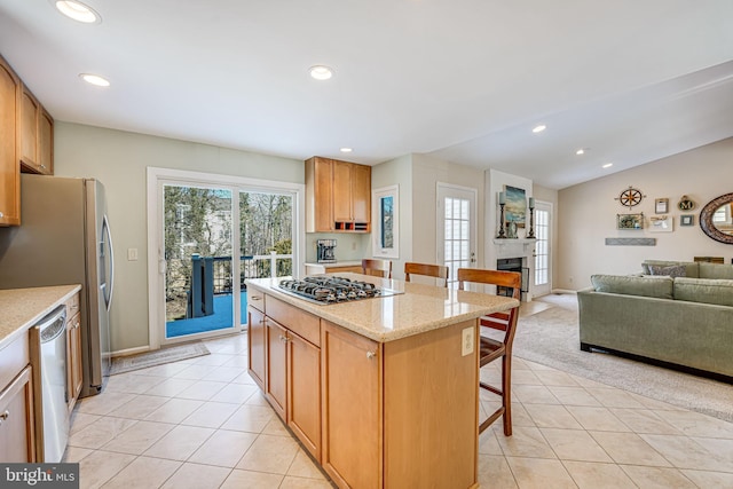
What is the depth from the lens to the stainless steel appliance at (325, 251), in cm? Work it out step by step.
Edges: (326, 238), (326, 263)
True span across the view ≈ 35.2 cm
Apparent span = 263 − 238 = 25 px
Focal length ≈ 320 px
Distance = focal length × true span / apparent span = 320 × 35.2 / 25 = 450.6 cm
